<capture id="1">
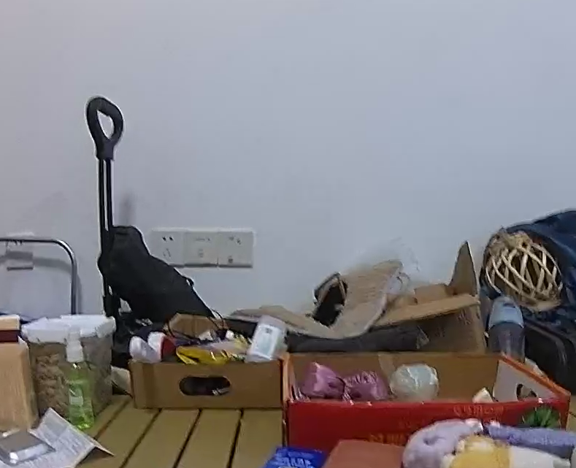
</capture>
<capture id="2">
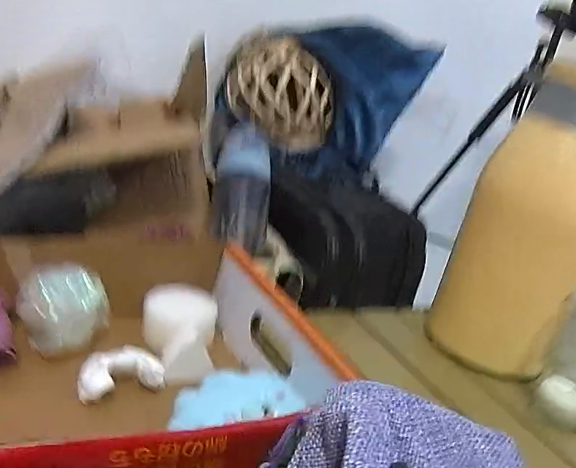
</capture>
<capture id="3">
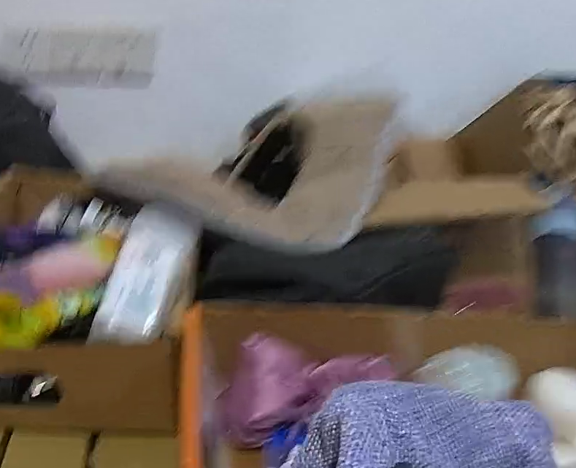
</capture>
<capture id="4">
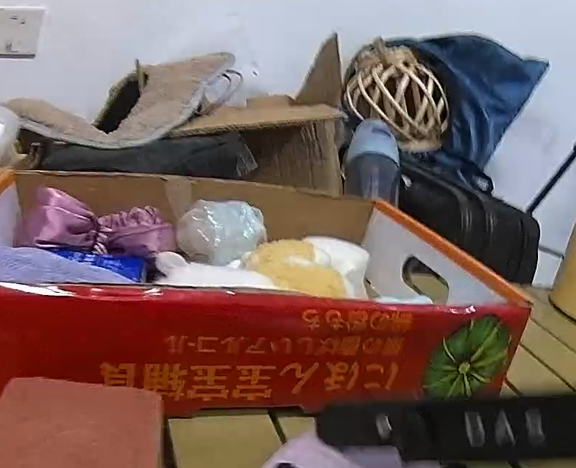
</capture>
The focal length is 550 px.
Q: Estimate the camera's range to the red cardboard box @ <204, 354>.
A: 0.24 metres
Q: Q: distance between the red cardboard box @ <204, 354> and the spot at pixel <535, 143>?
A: 1.18 metres
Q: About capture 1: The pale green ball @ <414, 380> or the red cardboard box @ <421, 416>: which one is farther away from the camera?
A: the pale green ball
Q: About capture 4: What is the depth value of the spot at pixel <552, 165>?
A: 1.24 metres
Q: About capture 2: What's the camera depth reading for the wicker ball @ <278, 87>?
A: 0.87 metres
